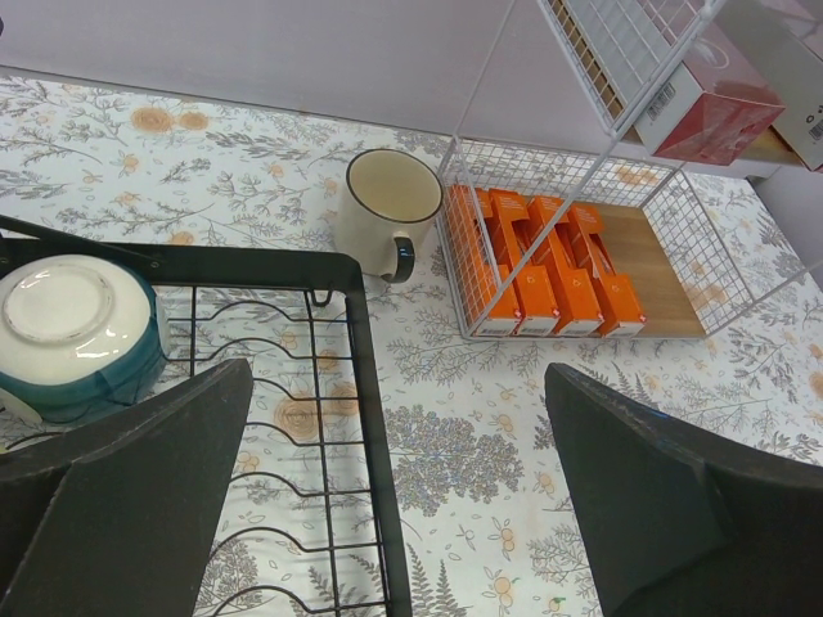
The estimated depth of the orange toothpaste carton at (581, 318) from the camera is 47.6 centimetres.
The off-center distance of the orange toothpaste carton at (581, 318) from the gripper centerline is 17.1 centimetres right.
Measured against the claw, the bowl at (84, 328) lies left.
